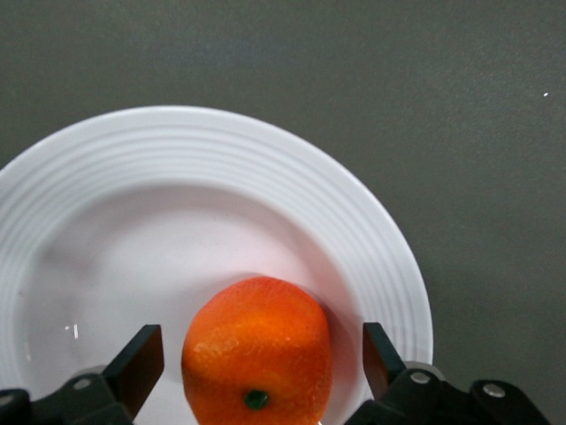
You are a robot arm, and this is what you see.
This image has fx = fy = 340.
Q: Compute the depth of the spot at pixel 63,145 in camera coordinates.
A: It's 141 millimetres away.
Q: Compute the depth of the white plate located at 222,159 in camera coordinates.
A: It's 145 millimetres away.
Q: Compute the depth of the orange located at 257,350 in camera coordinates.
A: It's 131 millimetres away.
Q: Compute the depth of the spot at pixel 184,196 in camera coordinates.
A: It's 156 millimetres away.
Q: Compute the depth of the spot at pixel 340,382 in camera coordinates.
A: It's 169 millimetres away.
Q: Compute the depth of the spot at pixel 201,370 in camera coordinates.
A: It's 133 millimetres away.
